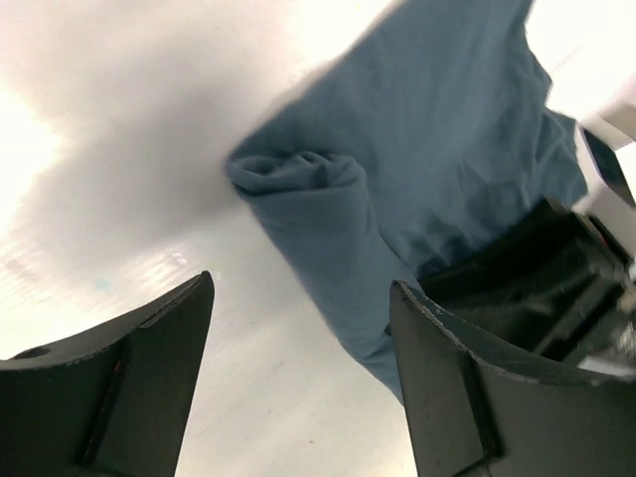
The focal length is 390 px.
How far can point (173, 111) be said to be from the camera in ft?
0.620

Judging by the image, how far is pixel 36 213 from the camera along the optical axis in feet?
0.562

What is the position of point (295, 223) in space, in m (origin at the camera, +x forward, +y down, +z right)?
(0.203, -0.009, -0.011)

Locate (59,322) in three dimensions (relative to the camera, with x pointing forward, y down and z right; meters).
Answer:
(0.187, 0.039, -0.125)

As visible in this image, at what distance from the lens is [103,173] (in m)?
0.181

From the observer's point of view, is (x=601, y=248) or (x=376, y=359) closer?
(x=601, y=248)

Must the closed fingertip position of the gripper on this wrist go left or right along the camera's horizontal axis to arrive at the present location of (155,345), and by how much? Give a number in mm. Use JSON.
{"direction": "left", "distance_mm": 35}

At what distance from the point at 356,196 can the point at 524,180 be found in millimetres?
183

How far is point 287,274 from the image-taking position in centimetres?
24.5

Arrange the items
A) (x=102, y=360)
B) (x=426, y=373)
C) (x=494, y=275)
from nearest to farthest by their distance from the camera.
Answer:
(x=102, y=360) → (x=426, y=373) → (x=494, y=275)

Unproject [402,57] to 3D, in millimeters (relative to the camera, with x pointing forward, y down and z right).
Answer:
(237, -113, 53)

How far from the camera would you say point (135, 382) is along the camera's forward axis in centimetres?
8.7

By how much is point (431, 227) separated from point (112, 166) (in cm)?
20.4

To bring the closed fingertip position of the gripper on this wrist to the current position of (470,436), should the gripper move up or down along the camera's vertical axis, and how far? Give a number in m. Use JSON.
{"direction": "down", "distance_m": 0.019}

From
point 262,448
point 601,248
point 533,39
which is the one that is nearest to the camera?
point 601,248

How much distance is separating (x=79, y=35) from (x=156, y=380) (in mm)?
151

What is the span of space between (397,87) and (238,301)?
16.2 centimetres

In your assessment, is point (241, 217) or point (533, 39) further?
point (533, 39)

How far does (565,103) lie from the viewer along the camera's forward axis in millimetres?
344

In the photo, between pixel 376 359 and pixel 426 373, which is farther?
pixel 376 359

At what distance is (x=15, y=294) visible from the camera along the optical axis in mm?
175

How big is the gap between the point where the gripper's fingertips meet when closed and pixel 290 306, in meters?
0.106

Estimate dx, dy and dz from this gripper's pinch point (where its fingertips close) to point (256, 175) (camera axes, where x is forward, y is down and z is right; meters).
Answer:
(0.048, -0.051, -0.024)

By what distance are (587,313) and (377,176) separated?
13.5cm

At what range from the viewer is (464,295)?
25.8 centimetres

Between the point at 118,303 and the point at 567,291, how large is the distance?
0.745ft

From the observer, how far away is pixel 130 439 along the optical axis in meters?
0.086
